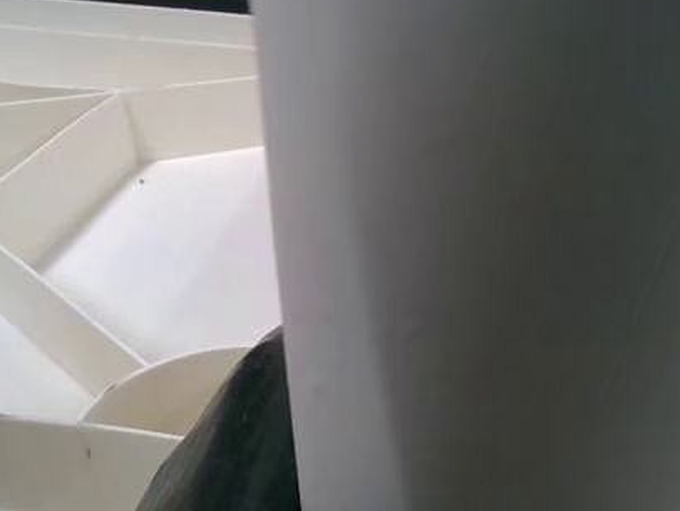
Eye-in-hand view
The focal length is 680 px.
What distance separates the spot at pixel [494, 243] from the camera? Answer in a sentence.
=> The camera sees the spot at pixel [494, 243] at a depth of 4.9 centimetres.
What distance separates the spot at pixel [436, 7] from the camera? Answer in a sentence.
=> The camera sees the spot at pixel [436, 7] at a depth of 4.4 centimetres.
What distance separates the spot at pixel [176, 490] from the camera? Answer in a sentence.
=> The camera sees the spot at pixel [176, 490] at a depth of 6.2 centimetres.
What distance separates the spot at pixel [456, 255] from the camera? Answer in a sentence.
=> The camera sees the spot at pixel [456, 255] at a depth of 5.0 centimetres.
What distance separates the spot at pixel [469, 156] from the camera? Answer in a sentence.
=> The camera sees the spot at pixel [469, 156] at a depth of 4.7 centimetres.
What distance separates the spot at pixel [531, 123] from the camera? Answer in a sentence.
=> The camera sees the spot at pixel [531, 123] at a depth of 4.4 centimetres.
